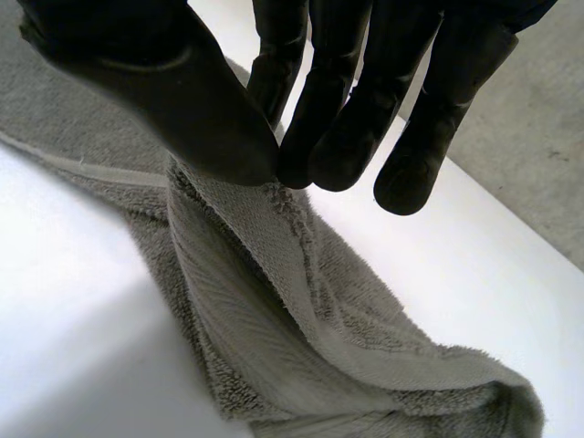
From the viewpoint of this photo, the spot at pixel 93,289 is 17.5 cm away.
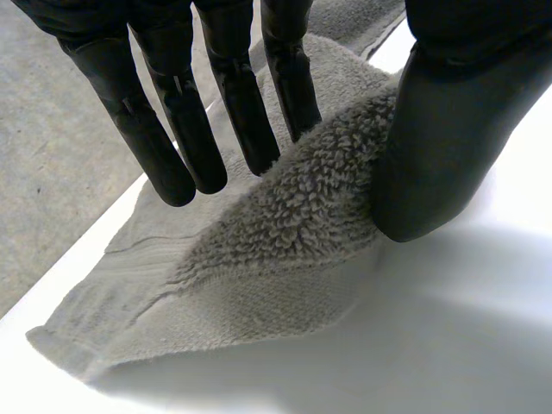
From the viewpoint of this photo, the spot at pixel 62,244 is 57.7 cm away.
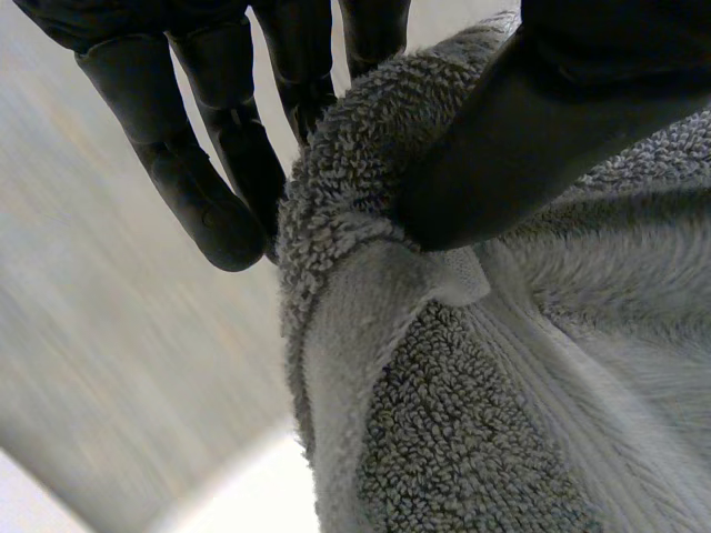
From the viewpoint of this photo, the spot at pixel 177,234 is 50.7 cm away.
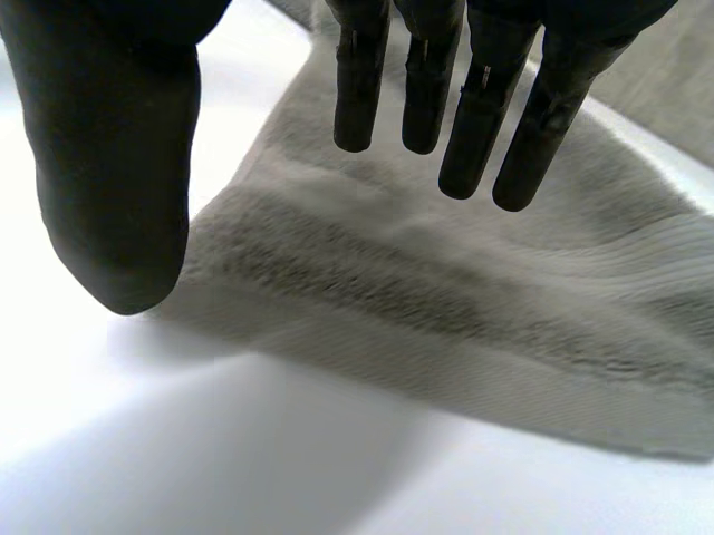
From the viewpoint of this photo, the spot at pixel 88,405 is 10.8 cm away.
